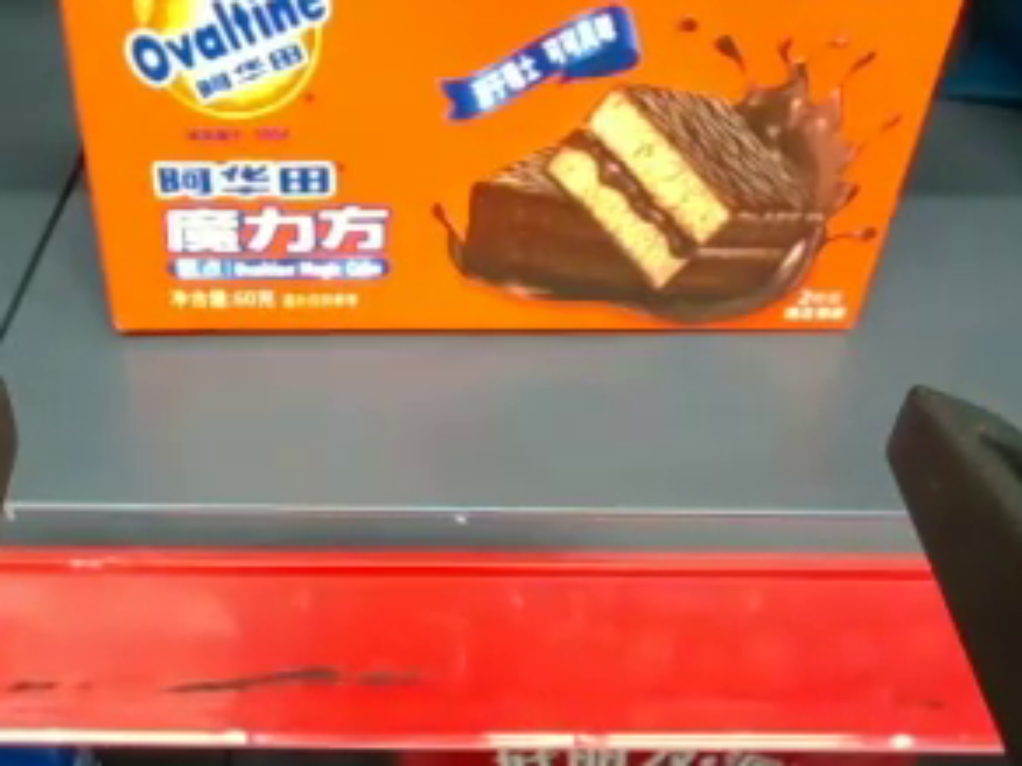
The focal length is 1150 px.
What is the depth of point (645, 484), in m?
0.235
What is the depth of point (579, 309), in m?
0.274
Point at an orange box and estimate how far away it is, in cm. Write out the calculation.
Position in the image: (512, 82)
Opposite edges: (75, 78), (932, 78)
Size in the image = 932 - 75 = 857 px
Real size ≈ 18.4 cm
Depth = focal length × real size / size in the image = 1150 × 18.4 / 857 = 24.7 cm
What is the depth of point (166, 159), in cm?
25.1
